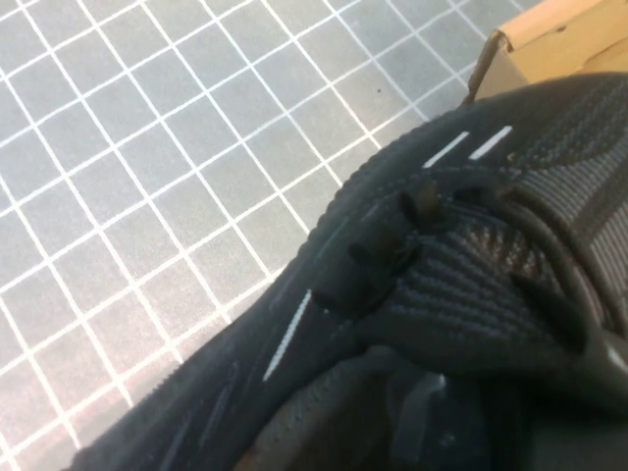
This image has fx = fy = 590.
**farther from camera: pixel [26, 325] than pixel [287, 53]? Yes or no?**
no

